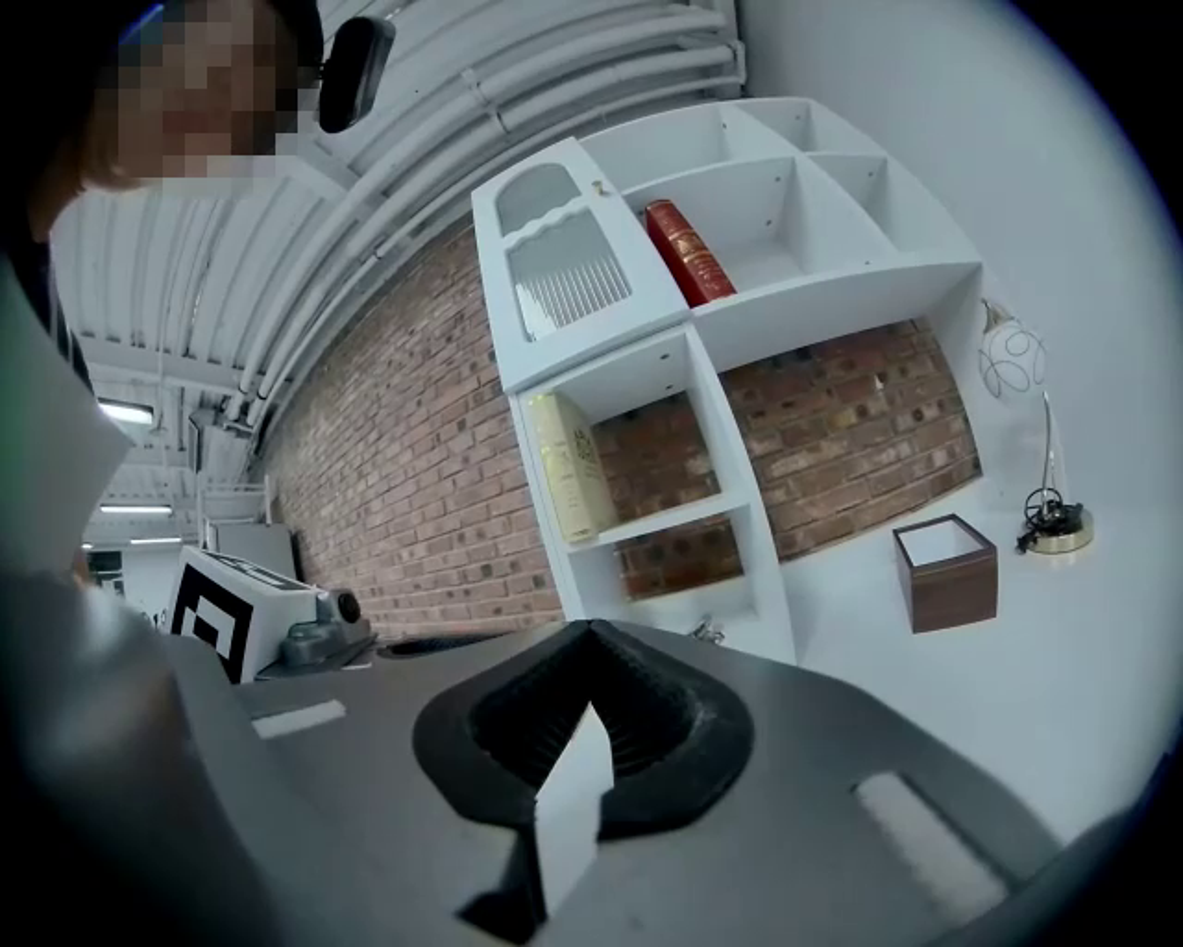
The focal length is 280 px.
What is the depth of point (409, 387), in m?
0.970
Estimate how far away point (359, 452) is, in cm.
107.3
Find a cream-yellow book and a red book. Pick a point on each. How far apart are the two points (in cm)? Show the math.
Cream-yellow book: pixel (570, 467), depth ≈ 38.8 cm
Red book: pixel (688, 254), depth ≈ 37.2 cm
Offset across the image ≈ 39.6 cm
Depth offset = 38.8 - 37.2 = 1.6 cm
Straight-line distance = √(offset across the image² + depth offset²) = √(39.6² + 1.6²) = 39.6 cm
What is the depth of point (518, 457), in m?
0.787
